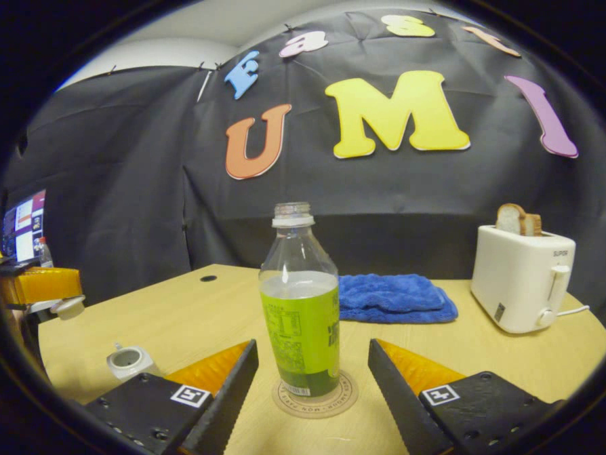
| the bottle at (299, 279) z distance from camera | 14 cm. |
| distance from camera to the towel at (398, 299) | 34 cm. |
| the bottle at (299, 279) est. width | 5 cm. |
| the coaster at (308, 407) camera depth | 17 cm. |
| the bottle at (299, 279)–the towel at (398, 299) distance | 26 cm. |
